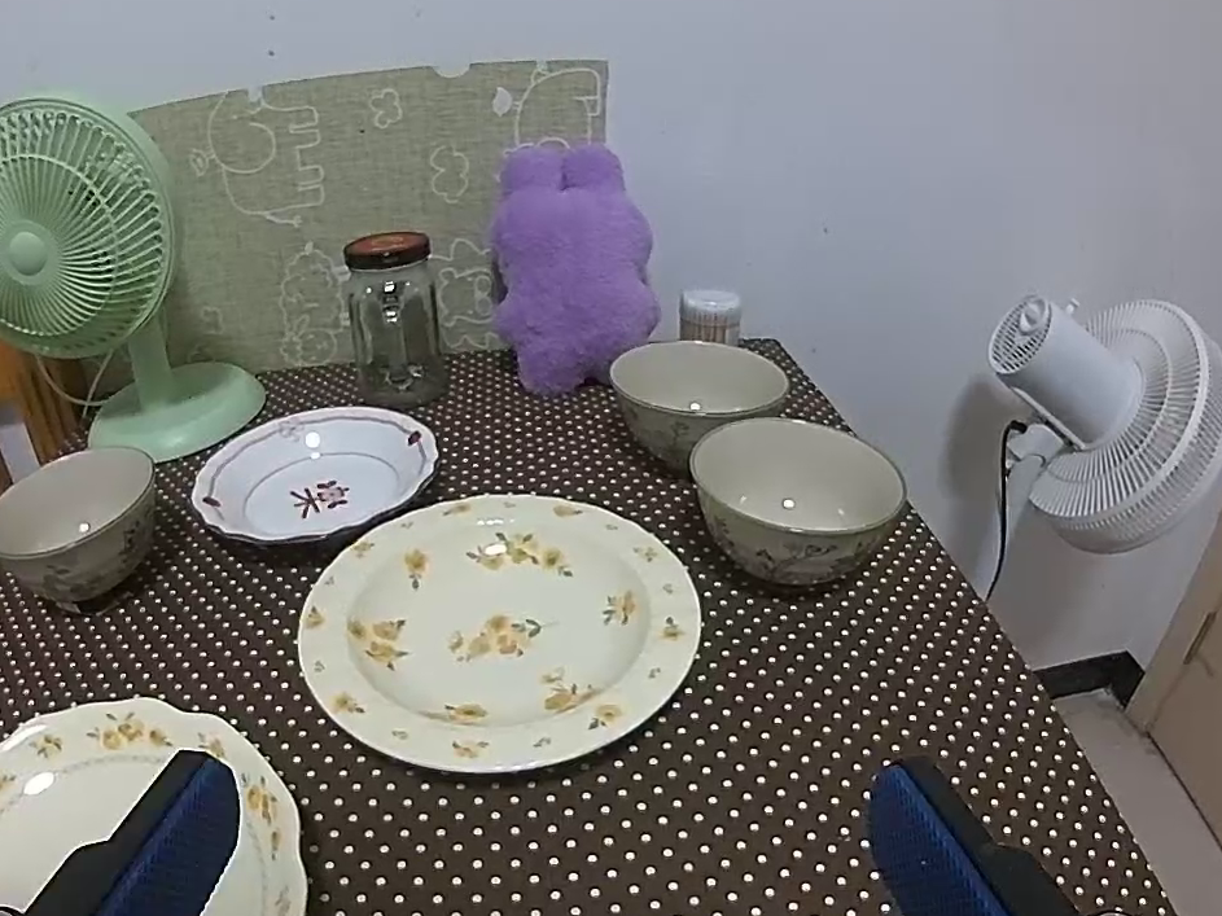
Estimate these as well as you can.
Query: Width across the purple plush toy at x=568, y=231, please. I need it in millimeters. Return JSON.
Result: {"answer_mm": 125}
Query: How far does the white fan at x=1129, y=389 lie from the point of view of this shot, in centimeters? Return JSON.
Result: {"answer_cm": 64.3}
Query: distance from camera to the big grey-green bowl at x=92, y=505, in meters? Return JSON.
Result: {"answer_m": 0.483}
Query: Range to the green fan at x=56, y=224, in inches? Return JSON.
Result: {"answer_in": 17.8}
